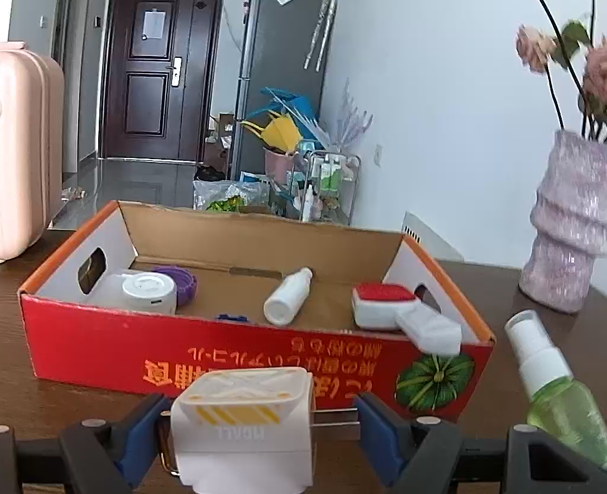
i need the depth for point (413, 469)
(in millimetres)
76
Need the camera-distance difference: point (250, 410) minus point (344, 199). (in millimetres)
-1966
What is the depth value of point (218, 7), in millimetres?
4084
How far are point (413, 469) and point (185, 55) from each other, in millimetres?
4770
